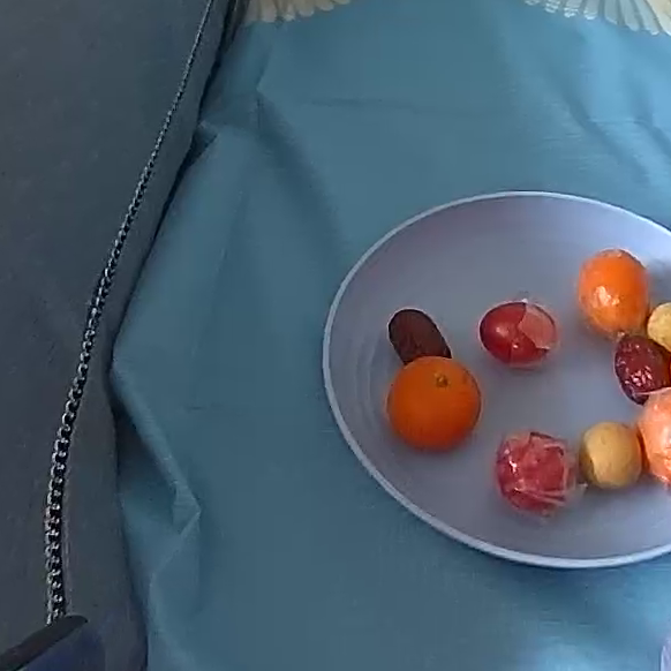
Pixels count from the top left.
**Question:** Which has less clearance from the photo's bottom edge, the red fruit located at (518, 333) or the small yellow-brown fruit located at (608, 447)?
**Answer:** The small yellow-brown fruit.

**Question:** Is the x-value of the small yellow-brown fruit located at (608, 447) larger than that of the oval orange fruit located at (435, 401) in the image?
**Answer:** Yes.

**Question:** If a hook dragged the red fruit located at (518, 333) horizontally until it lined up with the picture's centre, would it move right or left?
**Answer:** Left.

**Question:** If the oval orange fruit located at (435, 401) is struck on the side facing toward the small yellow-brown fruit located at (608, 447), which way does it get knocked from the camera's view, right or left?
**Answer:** Left.

